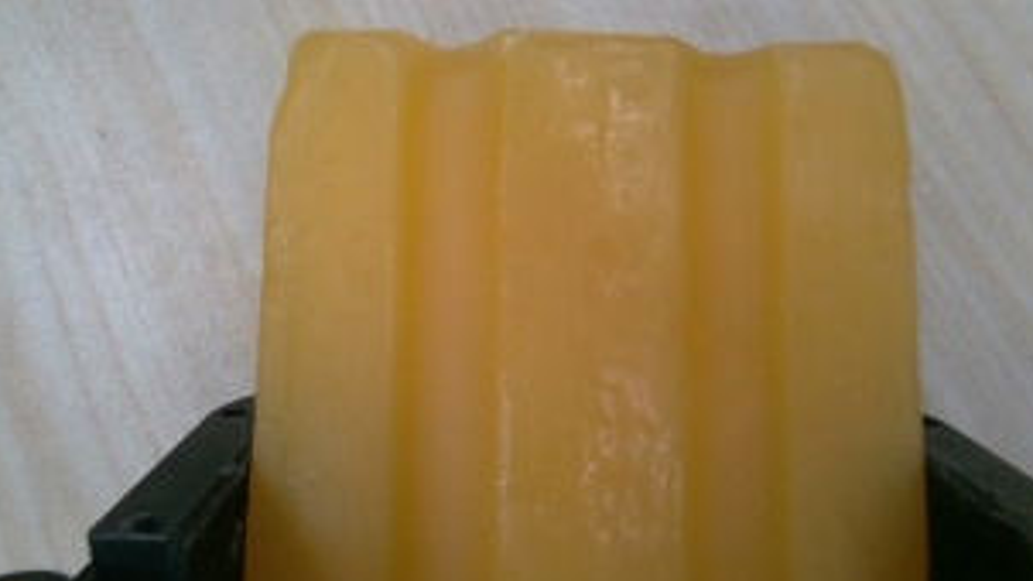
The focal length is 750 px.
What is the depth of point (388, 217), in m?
0.079
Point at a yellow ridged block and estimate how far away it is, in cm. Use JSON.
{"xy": [586, 562], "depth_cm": 7.4}
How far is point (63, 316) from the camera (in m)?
0.110
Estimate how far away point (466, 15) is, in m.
0.115
